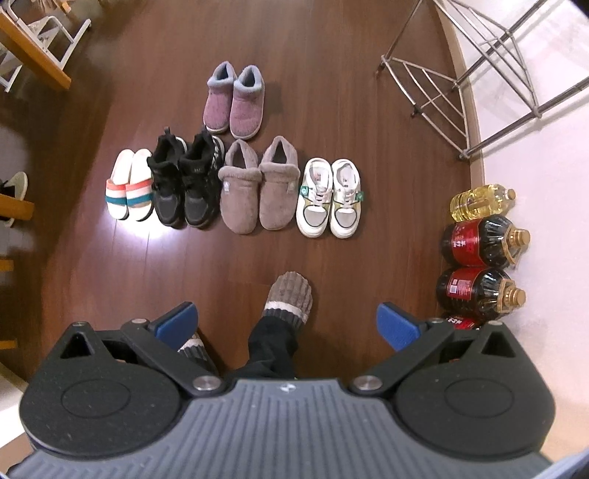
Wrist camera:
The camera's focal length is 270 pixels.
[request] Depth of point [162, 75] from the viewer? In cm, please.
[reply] 83.5
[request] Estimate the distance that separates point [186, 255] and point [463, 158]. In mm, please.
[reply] 1063
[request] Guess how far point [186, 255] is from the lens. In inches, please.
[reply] 32.0
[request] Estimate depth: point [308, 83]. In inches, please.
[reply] 34.5
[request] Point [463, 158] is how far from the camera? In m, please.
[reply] 0.879
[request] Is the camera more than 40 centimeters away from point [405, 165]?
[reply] yes
